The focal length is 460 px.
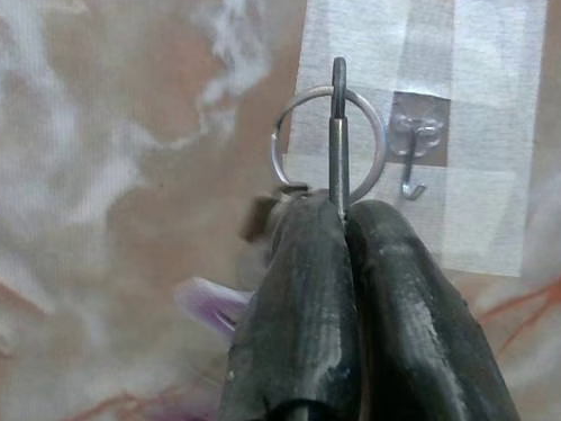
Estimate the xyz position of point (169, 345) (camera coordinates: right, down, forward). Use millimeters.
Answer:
(-42, 51, 176)

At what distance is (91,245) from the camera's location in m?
0.162

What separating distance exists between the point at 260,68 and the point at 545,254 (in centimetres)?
13.3

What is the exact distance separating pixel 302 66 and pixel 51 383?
14.9cm

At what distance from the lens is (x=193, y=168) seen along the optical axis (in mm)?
157

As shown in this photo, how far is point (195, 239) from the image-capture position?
164 millimetres

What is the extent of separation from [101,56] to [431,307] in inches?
5.10

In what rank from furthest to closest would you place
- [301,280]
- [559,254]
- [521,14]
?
[559,254] → [521,14] → [301,280]

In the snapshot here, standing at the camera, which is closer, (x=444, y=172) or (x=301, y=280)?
(x=301, y=280)

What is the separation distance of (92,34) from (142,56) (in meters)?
0.016

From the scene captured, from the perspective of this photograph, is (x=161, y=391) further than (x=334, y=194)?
Yes

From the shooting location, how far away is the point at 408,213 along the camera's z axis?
165 mm

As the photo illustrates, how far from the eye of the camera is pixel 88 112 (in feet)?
0.489

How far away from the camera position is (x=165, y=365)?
0.179m

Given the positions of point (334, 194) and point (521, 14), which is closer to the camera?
point (334, 194)

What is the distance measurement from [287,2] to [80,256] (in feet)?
0.366

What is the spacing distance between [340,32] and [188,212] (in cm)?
8.0

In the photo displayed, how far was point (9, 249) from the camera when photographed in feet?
0.527

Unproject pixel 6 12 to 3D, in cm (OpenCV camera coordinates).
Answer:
(-8.3, -6.0, 13.9)

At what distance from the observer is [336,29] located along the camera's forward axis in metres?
0.146

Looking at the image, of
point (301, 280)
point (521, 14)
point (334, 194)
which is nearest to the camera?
point (301, 280)

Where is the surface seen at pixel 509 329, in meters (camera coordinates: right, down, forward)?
(0.095, 0.049, 0.185)

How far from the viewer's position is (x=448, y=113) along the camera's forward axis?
15.6 cm
